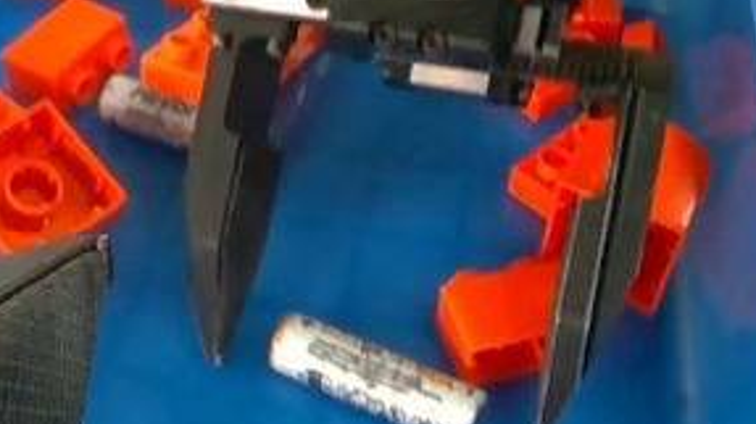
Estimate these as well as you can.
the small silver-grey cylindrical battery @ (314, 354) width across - 1.3 centimeters
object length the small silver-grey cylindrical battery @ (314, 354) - 4.3 centimeters
